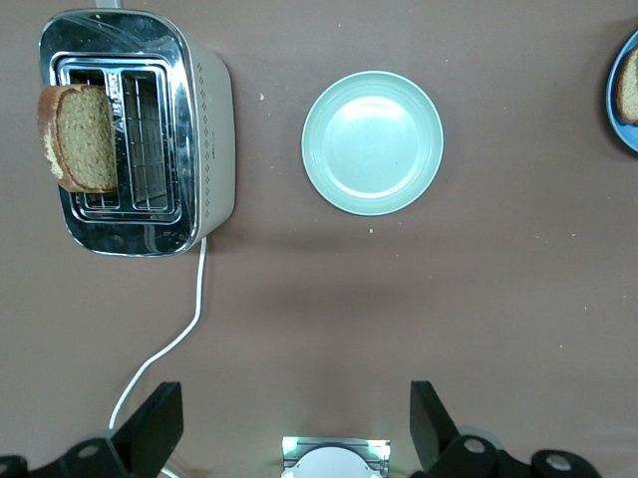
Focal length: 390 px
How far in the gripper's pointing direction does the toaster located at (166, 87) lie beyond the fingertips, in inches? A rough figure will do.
9 inches or so.

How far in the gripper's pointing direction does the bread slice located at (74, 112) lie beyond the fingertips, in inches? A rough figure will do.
8 inches or so.

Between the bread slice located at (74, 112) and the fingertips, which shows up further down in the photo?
The fingertips are further down in the photo.

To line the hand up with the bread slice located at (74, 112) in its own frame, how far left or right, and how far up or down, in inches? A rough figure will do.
Move 9 inches to the left and 7 inches up.

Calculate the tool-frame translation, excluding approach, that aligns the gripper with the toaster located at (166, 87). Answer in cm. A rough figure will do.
To center the toaster located at (166, 87) on the tool axis, the gripper moves 14 centimeters to the left and 20 centimeters up.

